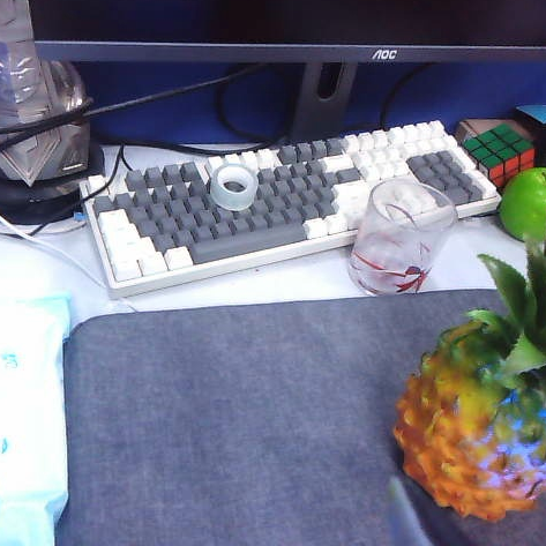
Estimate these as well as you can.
Tallying items from right to left across the image, does the tape roll near [234, 186] get tallied before the pineapple near [471, 443]?
no
If the wrist camera were aimed at the tape roll near [234, 186], which way should it pan to aim at the pineapple near [471, 443], left or right?
right
When rendering a z-buffer whose values increase with distance from the camera, which has the larger value, the pineapple near [471, 443] or the tape roll near [234, 186]?
the tape roll
In standard image coordinates, where y grows downward, which of the pineapple near [471, 443] or the tape roll near [234, 186] has the larger y value?
the pineapple
